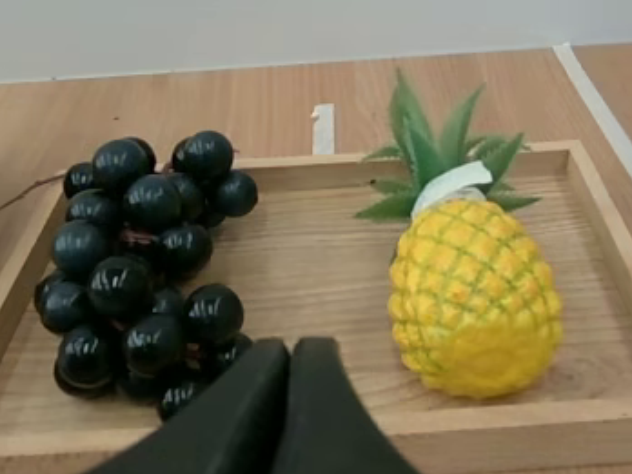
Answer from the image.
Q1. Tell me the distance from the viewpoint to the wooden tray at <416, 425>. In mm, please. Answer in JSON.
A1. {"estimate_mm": 226}

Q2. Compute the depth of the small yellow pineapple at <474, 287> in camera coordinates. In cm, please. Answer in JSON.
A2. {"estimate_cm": 21.6}

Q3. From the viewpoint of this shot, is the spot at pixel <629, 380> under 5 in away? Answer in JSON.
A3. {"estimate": false}

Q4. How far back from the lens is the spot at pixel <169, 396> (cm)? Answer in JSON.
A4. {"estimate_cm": 24.4}

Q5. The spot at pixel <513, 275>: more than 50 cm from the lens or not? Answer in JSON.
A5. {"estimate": false}

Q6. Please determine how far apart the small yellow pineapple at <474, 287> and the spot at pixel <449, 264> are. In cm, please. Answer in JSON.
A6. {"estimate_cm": 1.2}

